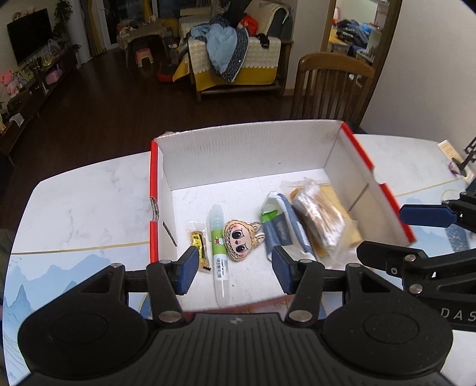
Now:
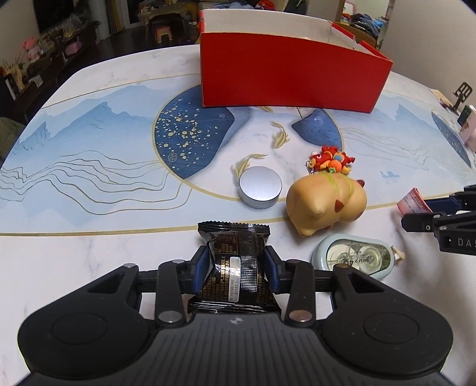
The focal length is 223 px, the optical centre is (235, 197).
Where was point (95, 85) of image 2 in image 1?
[56, 235]
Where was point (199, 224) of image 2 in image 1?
out of view
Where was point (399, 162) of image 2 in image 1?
hidden
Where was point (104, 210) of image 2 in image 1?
out of view
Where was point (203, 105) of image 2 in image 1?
hidden
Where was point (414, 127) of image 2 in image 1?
hidden
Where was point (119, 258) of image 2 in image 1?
out of view
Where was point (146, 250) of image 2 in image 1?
out of view
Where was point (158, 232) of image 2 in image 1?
out of view
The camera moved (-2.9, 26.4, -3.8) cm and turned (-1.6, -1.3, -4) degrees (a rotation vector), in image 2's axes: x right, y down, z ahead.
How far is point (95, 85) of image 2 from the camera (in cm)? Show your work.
Match in image 1: (56, 235)
Lens distortion: too large to triangulate
Depth by eye ≈ 34.0 cm
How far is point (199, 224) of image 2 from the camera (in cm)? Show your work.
Match in image 1: out of view, so can't triangulate
Depth by eye ≈ 16.8 cm
